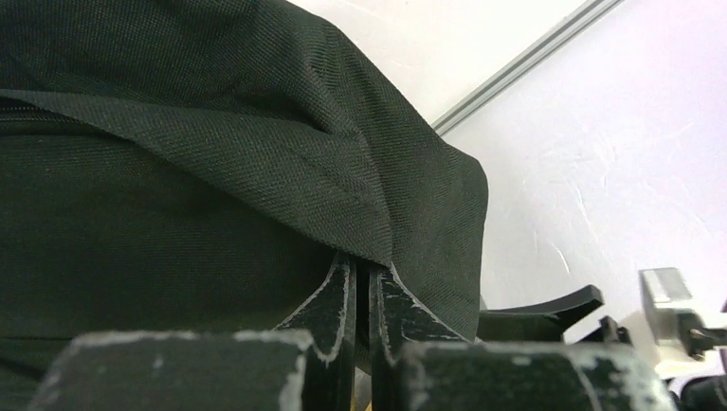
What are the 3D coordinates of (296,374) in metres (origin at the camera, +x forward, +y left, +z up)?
(0.032, 0.005, -0.013)

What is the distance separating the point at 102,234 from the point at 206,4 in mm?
87

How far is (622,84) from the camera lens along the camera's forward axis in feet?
2.207

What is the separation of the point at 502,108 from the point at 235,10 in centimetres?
77.9

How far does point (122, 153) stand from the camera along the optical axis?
0.441 feet

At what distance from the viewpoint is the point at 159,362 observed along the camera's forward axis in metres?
0.032

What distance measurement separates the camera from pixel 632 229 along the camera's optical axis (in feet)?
2.185

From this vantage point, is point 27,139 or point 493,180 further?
point 493,180

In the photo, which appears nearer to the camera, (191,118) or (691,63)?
(191,118)

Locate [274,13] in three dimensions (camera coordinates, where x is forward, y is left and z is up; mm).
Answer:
(124, 27, 58)

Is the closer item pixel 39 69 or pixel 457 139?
pixel 39 69

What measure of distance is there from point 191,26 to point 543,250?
2.513 ft

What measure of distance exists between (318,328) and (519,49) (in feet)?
2.622

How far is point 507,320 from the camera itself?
1.161 feet

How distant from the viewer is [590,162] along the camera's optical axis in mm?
710

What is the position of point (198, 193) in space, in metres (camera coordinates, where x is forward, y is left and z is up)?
(0.142, 0.057, 0.004)

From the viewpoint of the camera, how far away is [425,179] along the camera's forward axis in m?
0.153

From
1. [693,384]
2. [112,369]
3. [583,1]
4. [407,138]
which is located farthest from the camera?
[583,1]

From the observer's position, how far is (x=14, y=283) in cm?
15.5

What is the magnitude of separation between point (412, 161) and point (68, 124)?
0.113 m

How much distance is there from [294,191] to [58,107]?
76 mm

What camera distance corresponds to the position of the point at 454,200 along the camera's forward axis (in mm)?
165

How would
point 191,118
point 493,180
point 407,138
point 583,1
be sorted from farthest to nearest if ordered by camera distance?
point 493,180
point 583,1
point 407,138
point 191,118
